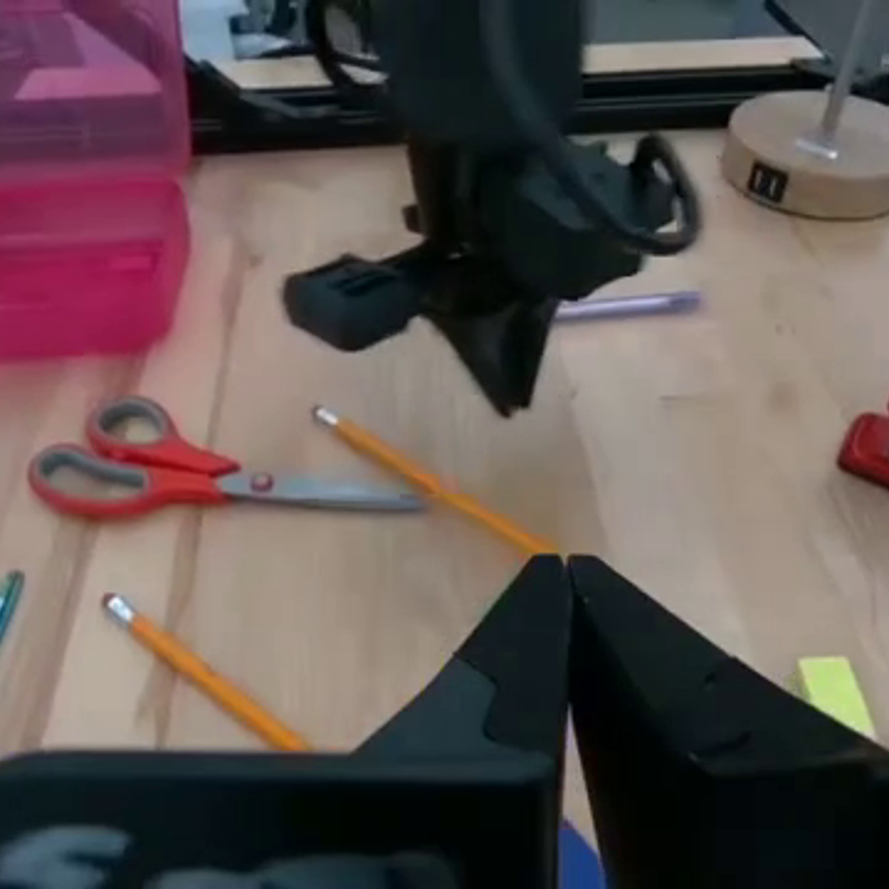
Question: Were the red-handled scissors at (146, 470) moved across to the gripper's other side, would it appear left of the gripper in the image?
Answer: no

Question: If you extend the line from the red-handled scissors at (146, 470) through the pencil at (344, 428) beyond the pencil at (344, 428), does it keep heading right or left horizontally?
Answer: right

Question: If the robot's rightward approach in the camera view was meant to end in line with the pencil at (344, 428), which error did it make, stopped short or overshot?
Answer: overshot

